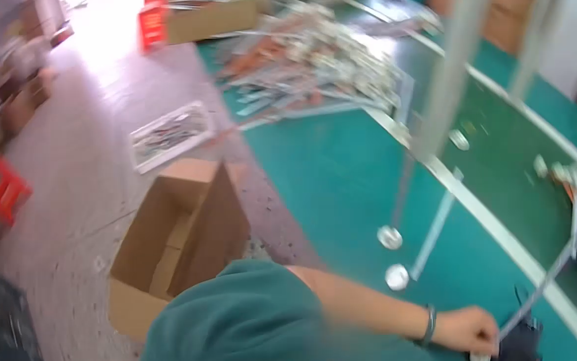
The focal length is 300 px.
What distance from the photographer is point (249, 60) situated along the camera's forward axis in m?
0.857

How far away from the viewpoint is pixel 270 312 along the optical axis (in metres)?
0.211

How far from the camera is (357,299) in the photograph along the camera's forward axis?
352 mm

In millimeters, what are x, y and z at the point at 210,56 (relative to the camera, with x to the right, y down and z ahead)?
(-296, -441, 1014)

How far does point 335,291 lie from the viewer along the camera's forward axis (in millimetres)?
355

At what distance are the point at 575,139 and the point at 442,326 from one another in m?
0.766

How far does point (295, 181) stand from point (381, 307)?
0.341 m

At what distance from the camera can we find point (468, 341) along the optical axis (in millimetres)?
334

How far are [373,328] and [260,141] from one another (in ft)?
1.657

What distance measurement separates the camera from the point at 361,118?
2.322 feet

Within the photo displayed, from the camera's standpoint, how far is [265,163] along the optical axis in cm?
68.7

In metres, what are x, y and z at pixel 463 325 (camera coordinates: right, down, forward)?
(0.233, 0.205, 0.331)

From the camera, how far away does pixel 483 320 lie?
1.092ft

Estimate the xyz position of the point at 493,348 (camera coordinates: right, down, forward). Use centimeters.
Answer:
(30.1, 26.7, 33.4)

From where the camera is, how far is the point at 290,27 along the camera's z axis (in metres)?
0.849
